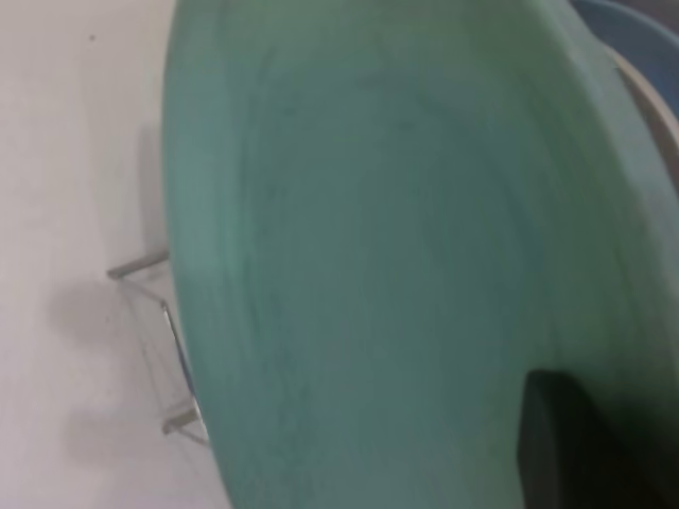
Pixel <59, 81> is how far from the camera?
Answer: around 13.1 in
Is pixel <85, 51> farther from the camera than pixel <527, 438>? Yes or no?
Answer: yes
How far from the camera would you say pixel <139, 471> is?
Answer: around 13.3 in
Camera-to-pixel <102, 48> range?
Answer: around 13.4 in
How far apart are pixel <59, 81> and pixel <541, 399> in real space, point to point?
Answer: around 11.9 in
Pixel <65, 136> or pixel <541, 399>, which one's closer?
Answer: pixel <541, 399>
In three-dimensional space, how far apart are pixel <65, 136> and pixel <527, 438>?
Answer: around 11.3 in
